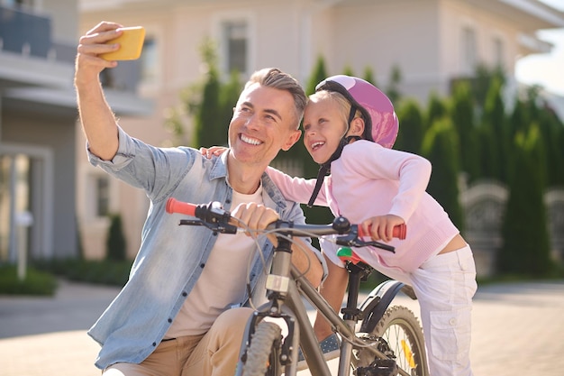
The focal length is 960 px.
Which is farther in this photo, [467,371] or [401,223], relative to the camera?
[467,371]

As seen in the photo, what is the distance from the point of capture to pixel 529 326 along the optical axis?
10188 mm

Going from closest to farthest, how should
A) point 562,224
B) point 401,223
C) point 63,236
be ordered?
1. point 401,223
2. point 63,236
3. point 562,224

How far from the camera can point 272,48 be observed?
26000 millimetres

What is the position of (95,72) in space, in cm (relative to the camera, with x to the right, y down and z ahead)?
(-69, -43, 354)

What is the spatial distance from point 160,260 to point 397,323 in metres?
1.36

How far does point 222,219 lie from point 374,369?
1.38m

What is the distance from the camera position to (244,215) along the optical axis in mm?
3283

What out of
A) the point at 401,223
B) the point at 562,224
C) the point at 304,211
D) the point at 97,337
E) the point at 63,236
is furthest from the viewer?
the point at 562,224

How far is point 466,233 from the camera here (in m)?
19.4

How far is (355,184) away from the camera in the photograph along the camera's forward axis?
13.4 feet

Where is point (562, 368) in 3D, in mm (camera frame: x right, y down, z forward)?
(2122, 1362, 7246)

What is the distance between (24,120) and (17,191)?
55.7 inches

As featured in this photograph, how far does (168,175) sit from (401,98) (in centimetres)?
2063

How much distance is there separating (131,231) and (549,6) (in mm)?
14787

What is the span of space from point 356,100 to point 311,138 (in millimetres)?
261

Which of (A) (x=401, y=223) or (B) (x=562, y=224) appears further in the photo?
(B) (x=562, y=224)

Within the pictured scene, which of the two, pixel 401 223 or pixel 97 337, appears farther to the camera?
pixel 97 337

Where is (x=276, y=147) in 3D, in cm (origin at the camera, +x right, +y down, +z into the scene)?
(-3, -18, 414)

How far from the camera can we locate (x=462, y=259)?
4.25 m

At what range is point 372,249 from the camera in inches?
166

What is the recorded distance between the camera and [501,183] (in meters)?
23.4

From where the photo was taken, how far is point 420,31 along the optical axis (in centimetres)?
2655
